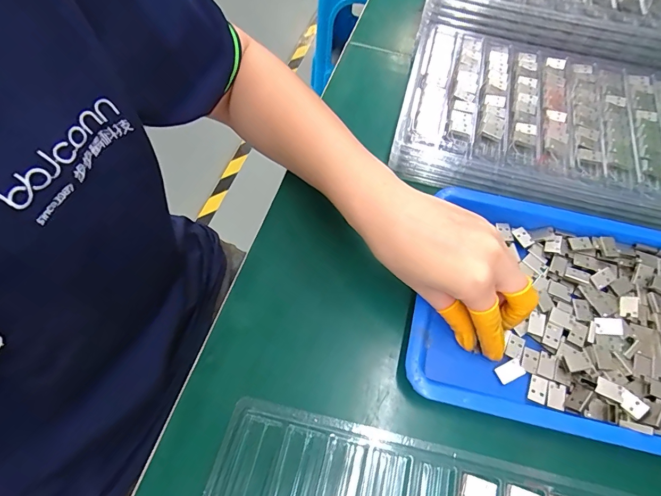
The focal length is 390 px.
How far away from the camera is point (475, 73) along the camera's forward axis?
36.2 cm

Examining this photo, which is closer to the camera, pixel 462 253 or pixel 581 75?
pixel 462 253

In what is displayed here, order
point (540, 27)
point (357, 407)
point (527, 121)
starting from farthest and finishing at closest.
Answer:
point (540, 27)
point (527, 121)
point (357, 407)

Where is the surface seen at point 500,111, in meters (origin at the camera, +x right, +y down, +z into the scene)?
(0.154, -0.123, 0.337)

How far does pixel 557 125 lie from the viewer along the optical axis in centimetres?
32.8

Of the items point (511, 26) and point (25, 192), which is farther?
point (511, 26)

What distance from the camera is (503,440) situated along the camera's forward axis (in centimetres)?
25.3

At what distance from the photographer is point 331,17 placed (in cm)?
128.6

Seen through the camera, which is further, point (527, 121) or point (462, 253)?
point (527, 121)

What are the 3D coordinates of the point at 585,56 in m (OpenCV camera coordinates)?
(0.262, -0.196, 0.375)

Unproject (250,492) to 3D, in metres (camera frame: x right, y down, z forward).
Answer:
(-0.048, 0.150, 0.242)

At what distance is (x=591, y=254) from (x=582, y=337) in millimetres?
73

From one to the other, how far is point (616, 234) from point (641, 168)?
0.204 ft

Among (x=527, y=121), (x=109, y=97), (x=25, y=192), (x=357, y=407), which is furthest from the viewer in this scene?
(x=527, y=121)

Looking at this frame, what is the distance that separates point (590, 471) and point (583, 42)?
386 millimetres

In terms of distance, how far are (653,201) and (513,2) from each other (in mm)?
230

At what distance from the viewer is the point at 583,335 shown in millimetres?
271

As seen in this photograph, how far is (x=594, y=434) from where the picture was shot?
0.753ft

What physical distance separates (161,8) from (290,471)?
30.1 centimetres

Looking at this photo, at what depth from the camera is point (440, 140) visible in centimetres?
32.3

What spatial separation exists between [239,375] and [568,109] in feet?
1.172

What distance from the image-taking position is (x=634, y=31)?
1.119ft

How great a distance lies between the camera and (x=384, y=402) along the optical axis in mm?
267
